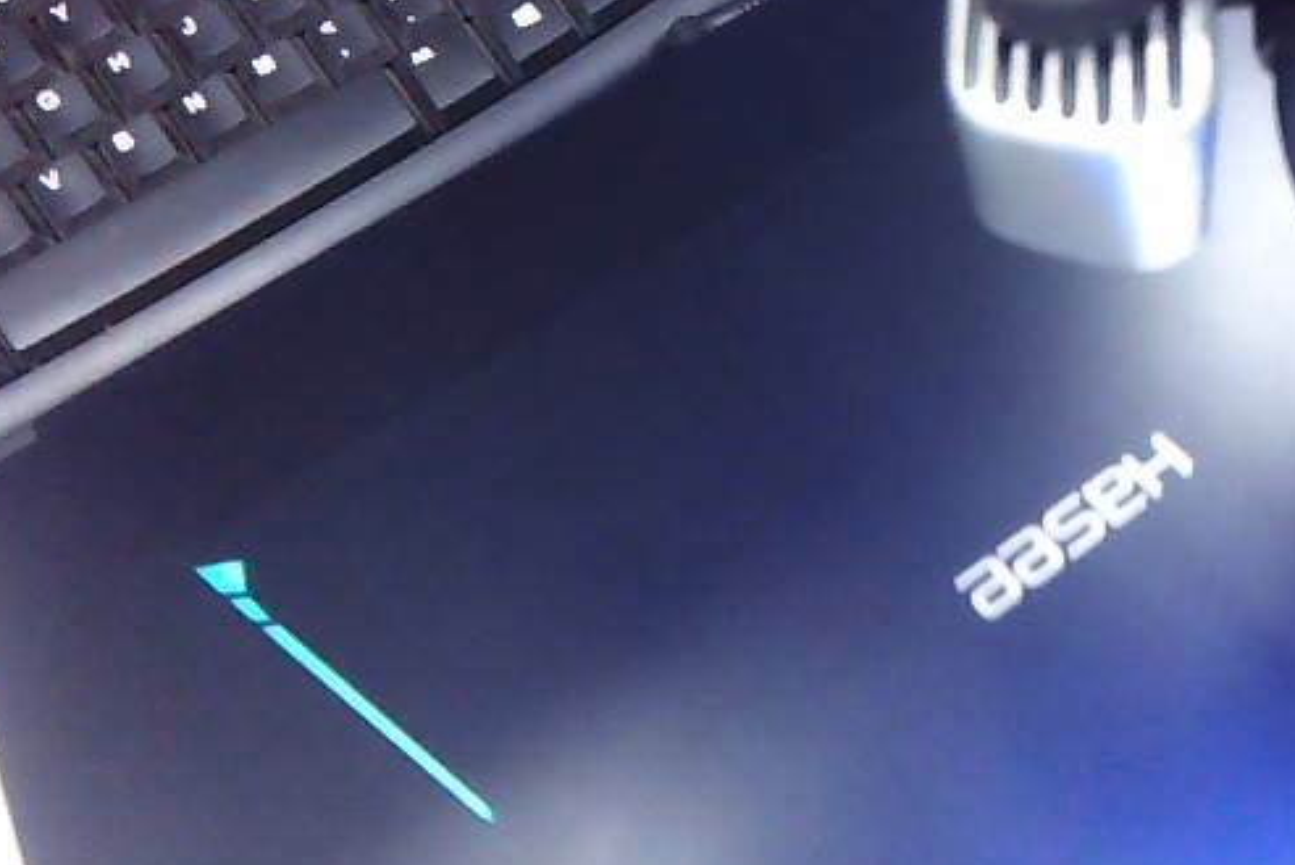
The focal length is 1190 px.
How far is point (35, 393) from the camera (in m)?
0.28
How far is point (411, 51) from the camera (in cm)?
31.1
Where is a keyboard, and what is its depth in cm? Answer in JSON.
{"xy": [261, 22], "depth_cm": 30.8}
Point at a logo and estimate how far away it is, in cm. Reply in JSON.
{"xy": [1112, 495], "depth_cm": 25.3}
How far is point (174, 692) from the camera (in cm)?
24.1
